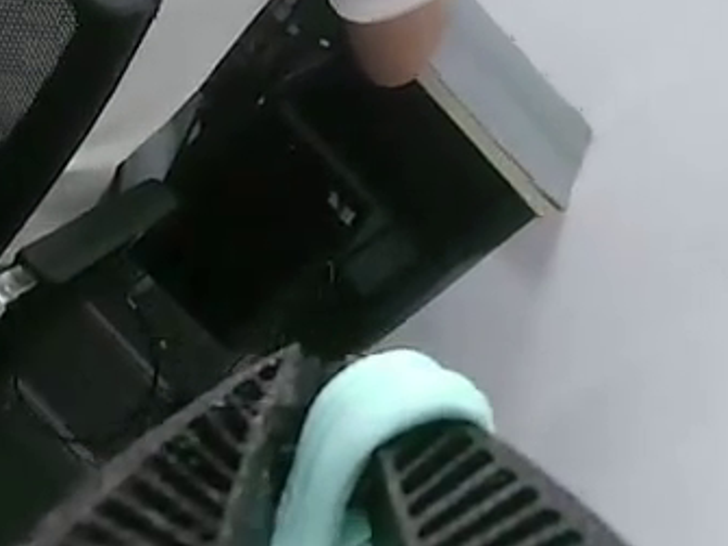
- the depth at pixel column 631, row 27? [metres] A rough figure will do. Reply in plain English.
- From the viewpoint of this photo, pixel column 631, row 27 is 1.8 meters away.
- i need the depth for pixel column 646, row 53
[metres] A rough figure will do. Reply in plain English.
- Pixel column 646, row 53 sits 1.8 meters from the camera.
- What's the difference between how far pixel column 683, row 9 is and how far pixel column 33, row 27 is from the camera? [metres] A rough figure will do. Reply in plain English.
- How much farther pixel column 683, row 9 is than pixel column 33, row 27 from the camera: 1.2 meters.
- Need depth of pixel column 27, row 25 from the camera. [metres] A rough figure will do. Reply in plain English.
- Along the camera's viewing axis, pixel column 27, row 25 is 0.5 meters out.
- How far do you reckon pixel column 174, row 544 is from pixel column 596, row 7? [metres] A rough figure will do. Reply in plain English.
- From pixel column 174, row 544 to pixel column 596, row 7 it is 1.8 meters.
